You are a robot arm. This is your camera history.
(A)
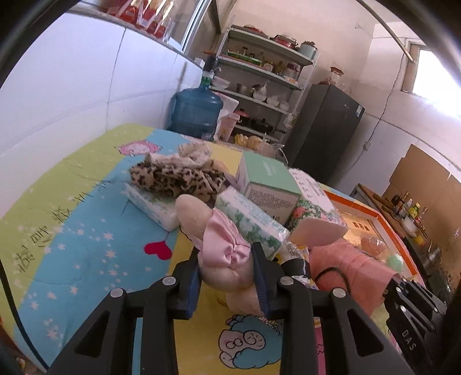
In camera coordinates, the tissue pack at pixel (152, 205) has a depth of 16.5 centimetres.
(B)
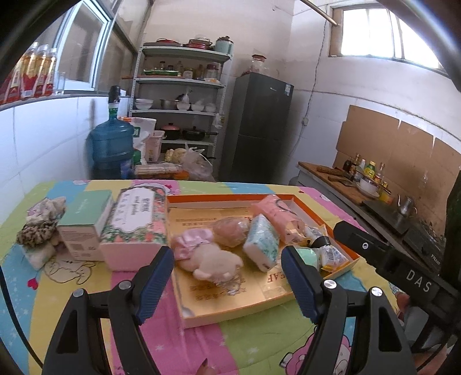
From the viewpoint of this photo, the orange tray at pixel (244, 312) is 16.3 centimetres away.
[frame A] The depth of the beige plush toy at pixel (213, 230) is 10.0 centimetres.
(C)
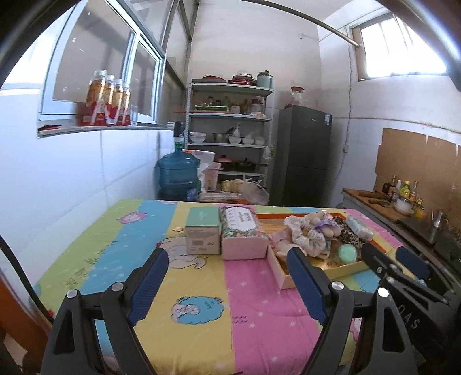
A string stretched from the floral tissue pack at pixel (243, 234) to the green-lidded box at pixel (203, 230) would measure 7.3 centimetres.
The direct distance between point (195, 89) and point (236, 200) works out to 164.1 centimetres.
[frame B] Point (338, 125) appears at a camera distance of 134.7 centimetres.
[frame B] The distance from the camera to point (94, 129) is 68.8 centimetres.
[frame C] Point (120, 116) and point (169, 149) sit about 80.5 centimetres from each other.
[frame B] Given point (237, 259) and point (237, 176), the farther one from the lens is point (237, 176).
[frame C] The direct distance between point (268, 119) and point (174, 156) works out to 135.2 centimetres.
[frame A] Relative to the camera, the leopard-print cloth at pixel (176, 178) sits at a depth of 15.9 centimetres.
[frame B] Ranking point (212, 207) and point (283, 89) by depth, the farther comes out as point (283, 89).
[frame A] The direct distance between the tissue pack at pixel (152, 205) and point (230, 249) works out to 10.3 centimetres.
